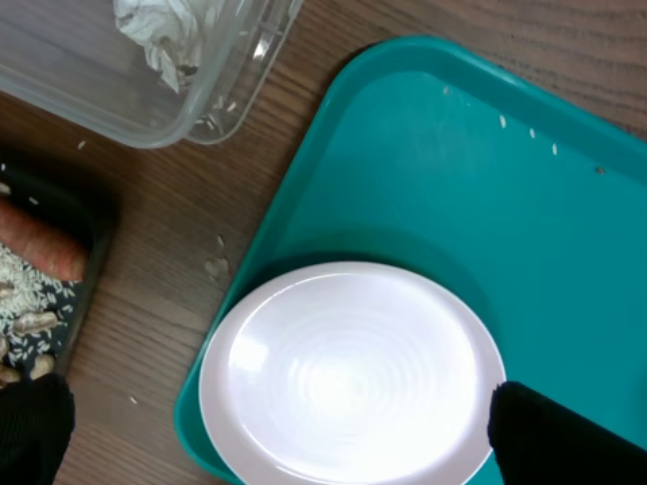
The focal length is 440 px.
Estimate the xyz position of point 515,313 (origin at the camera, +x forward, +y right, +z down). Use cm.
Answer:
(27.9, 11.7, 4.3)

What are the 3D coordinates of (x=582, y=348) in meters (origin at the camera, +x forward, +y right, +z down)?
(0.285, 0.160, 0.066)

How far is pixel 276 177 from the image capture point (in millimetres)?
257

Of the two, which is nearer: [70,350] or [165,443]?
[70,350]

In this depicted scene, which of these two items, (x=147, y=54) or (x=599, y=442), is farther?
(x=147, y=54)

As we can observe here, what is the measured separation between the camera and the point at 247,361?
28.5cm

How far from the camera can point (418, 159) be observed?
0.833ft

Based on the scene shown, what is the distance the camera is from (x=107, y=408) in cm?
30.2

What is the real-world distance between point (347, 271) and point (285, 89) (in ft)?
0.361

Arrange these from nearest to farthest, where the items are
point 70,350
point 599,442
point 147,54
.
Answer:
point 599,442 < point 147,54 < point 70,350

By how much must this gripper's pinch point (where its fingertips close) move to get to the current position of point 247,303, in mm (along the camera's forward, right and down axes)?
(171, -37, 3)

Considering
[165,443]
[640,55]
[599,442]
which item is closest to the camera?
[599,442]

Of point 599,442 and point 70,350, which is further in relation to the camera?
point 70,350

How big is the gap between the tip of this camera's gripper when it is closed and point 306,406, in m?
0.215

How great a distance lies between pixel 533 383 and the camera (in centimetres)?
29.2

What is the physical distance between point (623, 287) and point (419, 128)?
0.510ft

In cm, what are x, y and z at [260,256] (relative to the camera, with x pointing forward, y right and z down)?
(26.3, -3.9, 0.9)

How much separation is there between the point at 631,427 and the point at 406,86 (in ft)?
0.863

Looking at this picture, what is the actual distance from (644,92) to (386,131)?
0.447 ft

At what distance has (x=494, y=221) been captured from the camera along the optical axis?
0.264 meters

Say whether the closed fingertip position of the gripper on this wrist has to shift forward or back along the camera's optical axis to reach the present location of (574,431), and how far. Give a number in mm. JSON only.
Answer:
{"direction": "back", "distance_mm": 21}

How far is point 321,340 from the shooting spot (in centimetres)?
28.3

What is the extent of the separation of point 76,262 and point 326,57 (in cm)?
18.1

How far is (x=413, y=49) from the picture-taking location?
228 millimetres

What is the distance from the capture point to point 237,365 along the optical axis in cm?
28.4

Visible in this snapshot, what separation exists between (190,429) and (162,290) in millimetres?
100

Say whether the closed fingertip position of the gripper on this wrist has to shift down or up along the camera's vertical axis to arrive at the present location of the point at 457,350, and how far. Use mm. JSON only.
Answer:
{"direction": "down", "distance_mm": 34}
